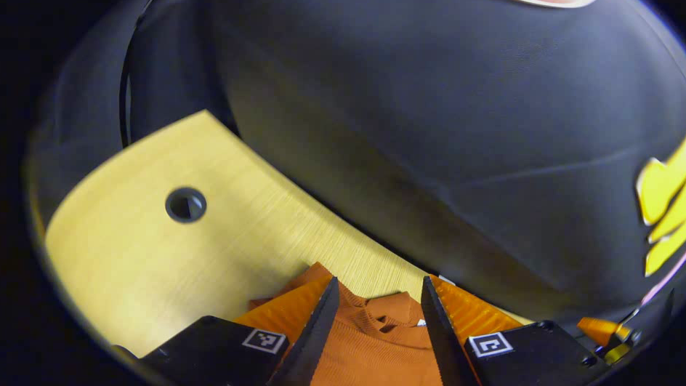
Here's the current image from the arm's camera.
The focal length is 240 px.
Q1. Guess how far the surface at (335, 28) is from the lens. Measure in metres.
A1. About 0.135 m

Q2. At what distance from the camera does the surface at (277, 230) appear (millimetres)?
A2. About 298 mm

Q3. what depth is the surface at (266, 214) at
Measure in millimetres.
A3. About 303 mm

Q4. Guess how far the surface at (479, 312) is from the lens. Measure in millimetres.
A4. About 81 mm

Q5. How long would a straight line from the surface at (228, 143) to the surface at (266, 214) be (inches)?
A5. About 5.8 in

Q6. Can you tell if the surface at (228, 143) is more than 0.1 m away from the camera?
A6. Yes

